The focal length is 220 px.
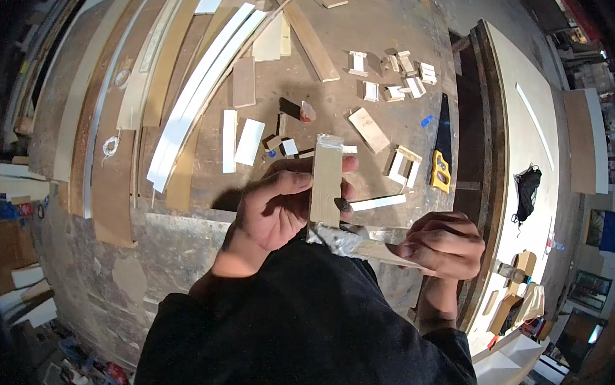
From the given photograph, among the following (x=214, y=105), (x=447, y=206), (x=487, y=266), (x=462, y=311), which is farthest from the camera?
(x=462, y=311)

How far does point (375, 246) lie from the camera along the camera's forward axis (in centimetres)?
18.0

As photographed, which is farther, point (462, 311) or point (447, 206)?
point (462, 311)

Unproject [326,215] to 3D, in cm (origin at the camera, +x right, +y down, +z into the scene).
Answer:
(1.7, 2.0, 18.7)

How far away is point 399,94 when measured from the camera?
0.653 m

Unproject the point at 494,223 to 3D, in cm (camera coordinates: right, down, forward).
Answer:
(97.7, 16.3, 84.0)

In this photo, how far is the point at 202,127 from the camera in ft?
1.998

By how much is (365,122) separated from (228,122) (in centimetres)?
42.6

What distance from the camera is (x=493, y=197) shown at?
88.5cm

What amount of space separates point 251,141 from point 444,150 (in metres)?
0.679

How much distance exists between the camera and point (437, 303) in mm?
295

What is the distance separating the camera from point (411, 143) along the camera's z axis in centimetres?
69.9

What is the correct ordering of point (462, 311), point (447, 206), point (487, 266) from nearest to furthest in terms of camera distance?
point (447, 206) < point (487, 266) < point (462, 311)

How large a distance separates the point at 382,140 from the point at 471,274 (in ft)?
1.873

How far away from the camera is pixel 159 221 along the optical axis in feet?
3.918

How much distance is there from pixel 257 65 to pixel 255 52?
0.174ft

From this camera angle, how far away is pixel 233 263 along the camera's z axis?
262 mm

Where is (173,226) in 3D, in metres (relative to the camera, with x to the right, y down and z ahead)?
(-0.865, 0.215, 1.221)

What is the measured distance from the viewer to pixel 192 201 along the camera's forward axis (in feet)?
2.050

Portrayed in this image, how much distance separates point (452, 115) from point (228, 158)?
0.843m

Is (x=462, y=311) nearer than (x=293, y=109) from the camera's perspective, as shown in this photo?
No

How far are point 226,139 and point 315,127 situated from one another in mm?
275
